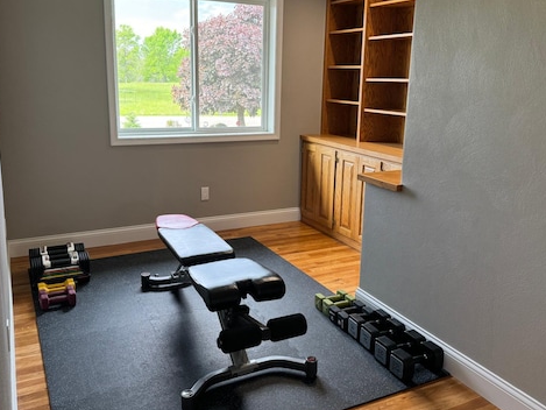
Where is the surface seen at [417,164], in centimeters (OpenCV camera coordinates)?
(73, -20, 252)

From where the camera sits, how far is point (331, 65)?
4585mm

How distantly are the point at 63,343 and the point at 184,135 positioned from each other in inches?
80.5

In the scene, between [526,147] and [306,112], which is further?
[306,112]

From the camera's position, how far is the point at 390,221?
2.74 metres

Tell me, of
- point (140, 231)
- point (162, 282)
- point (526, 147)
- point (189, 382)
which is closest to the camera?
point (526, 147)

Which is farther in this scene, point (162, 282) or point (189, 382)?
point (162, 282)

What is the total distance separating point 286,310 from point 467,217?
1.26 m

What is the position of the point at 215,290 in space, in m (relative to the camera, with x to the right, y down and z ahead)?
(-0.24, 0.36, 2.12)

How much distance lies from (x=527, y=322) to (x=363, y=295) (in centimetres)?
112

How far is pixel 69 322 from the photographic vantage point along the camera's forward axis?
2865 millimetres

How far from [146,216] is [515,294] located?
9.71 ft

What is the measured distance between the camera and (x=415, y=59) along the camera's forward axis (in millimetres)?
2468

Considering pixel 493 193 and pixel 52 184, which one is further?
pixel 52 184

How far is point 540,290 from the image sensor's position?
1972mm

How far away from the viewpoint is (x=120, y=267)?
12.0ft

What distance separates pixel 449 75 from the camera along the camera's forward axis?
2276 mm

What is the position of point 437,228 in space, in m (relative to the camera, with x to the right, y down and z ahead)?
(0.80, 0.12, 2.43)

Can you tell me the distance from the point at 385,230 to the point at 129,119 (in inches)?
91.9

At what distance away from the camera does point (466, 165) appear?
7.33 ft

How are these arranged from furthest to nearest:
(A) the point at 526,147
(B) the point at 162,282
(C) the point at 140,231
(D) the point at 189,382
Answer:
(C) the point at 140,231 > (B) the point at 162,282 > (D) the point at 189,382 > (A) the point at 526,147

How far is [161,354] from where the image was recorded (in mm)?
2545

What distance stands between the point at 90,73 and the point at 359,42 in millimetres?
2394
